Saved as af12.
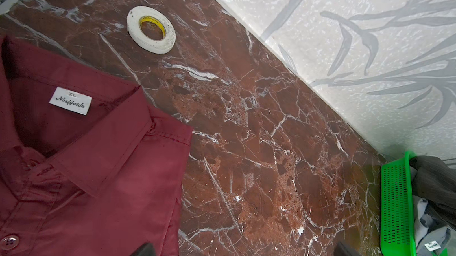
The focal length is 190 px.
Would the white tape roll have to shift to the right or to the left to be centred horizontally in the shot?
right
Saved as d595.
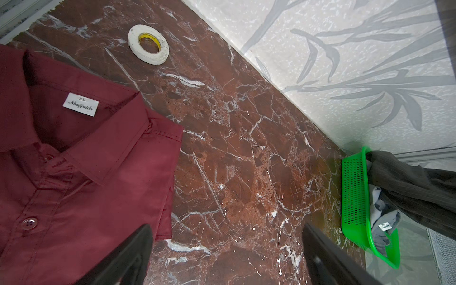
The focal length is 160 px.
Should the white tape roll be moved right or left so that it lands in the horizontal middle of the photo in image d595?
right
